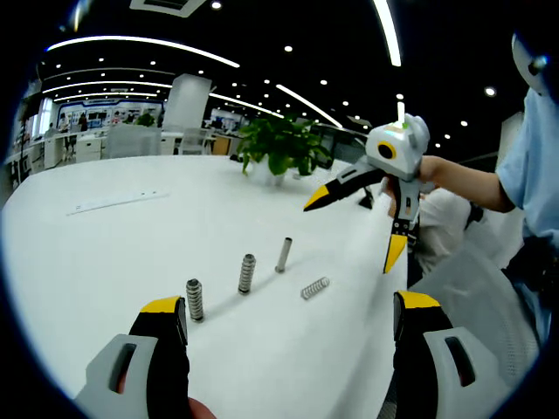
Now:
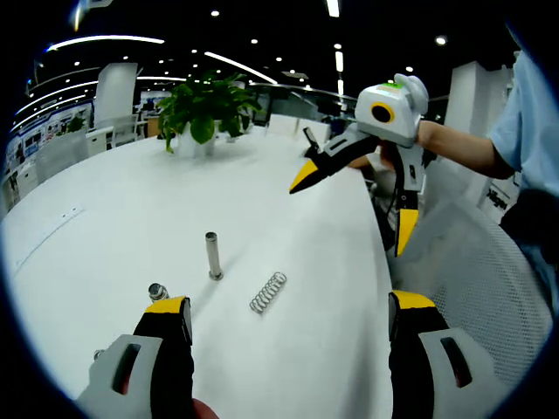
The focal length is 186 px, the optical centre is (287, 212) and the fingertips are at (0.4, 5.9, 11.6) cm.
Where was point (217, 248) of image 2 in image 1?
[288, 250]
